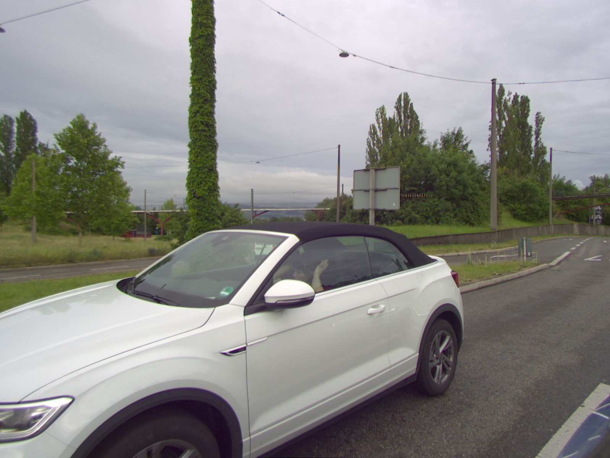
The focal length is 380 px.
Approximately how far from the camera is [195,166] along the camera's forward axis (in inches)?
555

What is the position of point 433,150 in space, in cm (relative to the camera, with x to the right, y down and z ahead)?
(1217, -714, 3591)

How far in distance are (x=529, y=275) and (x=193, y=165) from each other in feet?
39.3

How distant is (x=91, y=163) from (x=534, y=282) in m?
30.2

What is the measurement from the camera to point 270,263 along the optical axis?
13.3 feet

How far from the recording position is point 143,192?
75.2m

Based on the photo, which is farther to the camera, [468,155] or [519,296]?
[468,155]

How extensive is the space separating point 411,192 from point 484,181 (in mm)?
6693

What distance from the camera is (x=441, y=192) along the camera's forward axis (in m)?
32.8

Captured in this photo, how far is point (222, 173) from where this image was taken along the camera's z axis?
1451 cm

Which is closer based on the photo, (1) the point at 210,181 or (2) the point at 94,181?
(1) the point at 210,181

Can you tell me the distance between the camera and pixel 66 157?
29222 millimetres

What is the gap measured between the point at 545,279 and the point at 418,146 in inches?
1018

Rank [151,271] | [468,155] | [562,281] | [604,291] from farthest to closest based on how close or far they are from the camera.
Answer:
[468,155], [562,281], [604,291], [151,271]

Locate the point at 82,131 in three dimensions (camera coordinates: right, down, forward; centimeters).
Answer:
(-1726, -723, 2903)

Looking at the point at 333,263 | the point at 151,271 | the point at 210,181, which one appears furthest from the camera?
the point at 210,181

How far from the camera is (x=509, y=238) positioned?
101ft

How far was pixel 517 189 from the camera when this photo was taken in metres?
46.1

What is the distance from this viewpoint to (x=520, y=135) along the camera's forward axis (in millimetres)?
69278

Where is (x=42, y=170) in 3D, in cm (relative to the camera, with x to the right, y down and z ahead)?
(-2064, -440, 2941)

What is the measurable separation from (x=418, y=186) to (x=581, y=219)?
191 ft

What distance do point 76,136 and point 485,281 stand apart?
96.3 ft

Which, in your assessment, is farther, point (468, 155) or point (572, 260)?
point (468, 155)
